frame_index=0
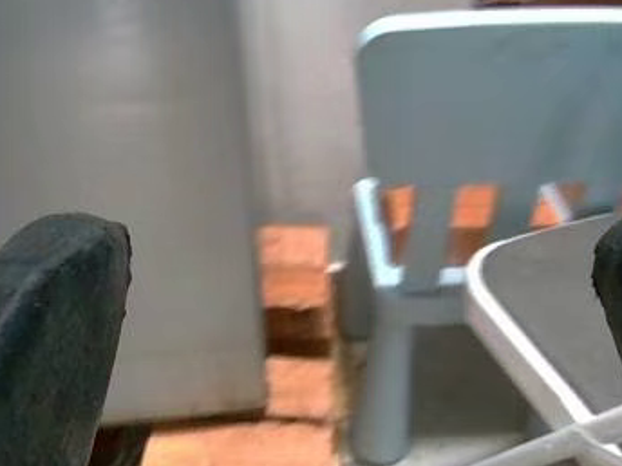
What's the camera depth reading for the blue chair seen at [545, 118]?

Looks like 70.8 cm.

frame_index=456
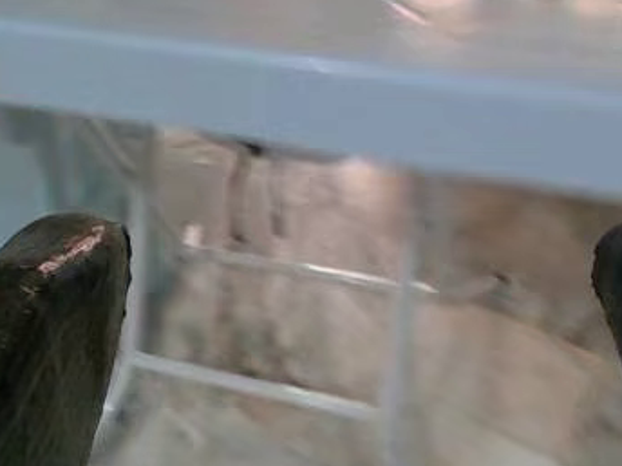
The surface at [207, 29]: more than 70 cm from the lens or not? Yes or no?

no

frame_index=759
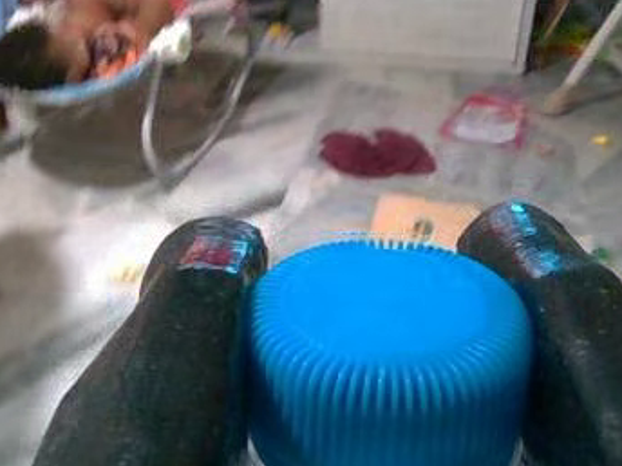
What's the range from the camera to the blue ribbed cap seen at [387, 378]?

The blue ribbed cap seen at [387, 378] sits about 6.5 cm away.

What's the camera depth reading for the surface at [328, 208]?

About 146.1 cm from the camera.

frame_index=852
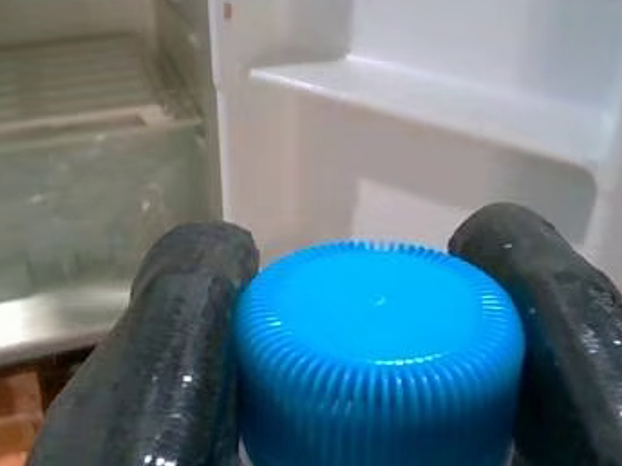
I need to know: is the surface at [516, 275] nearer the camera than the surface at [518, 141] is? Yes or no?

yes

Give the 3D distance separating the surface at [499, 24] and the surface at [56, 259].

My estimate is 64.7 cm.

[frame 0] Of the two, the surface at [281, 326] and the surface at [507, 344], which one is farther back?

That would be the surface at [281, 326].

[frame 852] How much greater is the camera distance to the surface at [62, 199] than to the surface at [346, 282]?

The surface at [62, 199] is 83.0 cm farther back.

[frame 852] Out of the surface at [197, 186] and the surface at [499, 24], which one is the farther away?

Looks like the surface at [197, 186].

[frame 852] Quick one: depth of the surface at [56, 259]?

Estimated at 95.1 cm.

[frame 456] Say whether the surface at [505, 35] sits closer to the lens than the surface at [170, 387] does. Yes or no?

yes

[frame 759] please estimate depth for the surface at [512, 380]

Roughly 6.8 cm from the viewpoint.

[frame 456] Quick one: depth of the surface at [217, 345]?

Around 114.1 cm.

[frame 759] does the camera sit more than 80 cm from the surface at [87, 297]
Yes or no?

yes

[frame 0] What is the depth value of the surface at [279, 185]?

Somewhere near 114.3 cm.

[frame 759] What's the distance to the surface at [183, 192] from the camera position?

Somewhere near 150.7 cm.

